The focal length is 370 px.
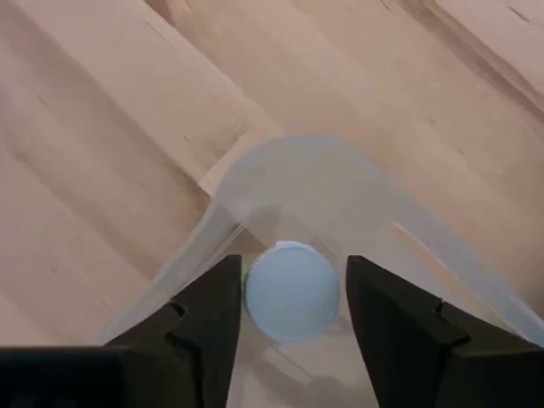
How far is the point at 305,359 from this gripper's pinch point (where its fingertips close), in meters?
0.074

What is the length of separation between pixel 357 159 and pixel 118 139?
111 millimetres

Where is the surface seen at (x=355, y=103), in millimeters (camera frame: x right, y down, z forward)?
(39, -48, 174)

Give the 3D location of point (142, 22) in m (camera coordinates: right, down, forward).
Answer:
(-0.061, -0.086, 0.171)

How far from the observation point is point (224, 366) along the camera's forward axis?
80mm

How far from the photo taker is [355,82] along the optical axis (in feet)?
0.573

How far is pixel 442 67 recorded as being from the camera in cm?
17.8

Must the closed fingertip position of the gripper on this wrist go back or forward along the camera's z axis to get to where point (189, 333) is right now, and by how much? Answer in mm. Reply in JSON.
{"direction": "back", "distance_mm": 49}

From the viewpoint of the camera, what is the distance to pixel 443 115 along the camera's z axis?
0.176 m

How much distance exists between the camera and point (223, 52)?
0.171 metres

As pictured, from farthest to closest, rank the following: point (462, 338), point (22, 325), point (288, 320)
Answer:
point (22, 325) → point (288, 320) → point (462, 338)

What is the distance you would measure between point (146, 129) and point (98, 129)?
22mm

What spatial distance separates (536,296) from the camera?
0.172 metres

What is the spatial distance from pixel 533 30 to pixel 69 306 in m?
0.257

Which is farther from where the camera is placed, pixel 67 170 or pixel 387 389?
pixel 67 170

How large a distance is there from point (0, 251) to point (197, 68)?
4.73 inches

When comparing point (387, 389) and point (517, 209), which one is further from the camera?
point (517, 209)

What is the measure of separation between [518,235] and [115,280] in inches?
7.41

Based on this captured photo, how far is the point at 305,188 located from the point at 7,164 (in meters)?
0.135

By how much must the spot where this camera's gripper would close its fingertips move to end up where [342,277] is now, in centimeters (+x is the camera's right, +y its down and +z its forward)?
(2.4, 1.4, 5.8)

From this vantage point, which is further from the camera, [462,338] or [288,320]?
[288,320]

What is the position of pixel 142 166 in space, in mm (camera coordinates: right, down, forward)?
(-59, -17, 164)

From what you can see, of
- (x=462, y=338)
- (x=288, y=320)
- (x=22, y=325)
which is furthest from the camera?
(x=22, y=325)

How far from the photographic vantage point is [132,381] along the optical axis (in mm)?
35

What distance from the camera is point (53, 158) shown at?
16.2 centimetres

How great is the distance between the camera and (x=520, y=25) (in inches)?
7.20

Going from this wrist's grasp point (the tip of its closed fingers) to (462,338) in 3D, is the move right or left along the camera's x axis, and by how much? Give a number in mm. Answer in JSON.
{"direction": "right", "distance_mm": 23}
